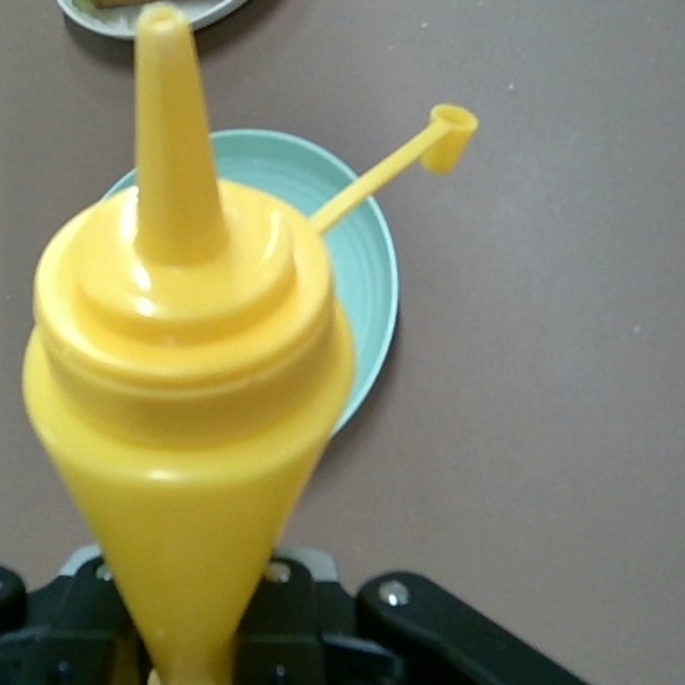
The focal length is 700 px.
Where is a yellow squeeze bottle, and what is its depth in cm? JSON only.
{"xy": [189, 365], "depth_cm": 7.6}
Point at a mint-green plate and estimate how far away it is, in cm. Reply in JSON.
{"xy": [284, 166], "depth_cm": 39.5}
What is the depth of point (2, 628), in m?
0.105
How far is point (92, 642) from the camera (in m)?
0.093
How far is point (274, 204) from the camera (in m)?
0.090
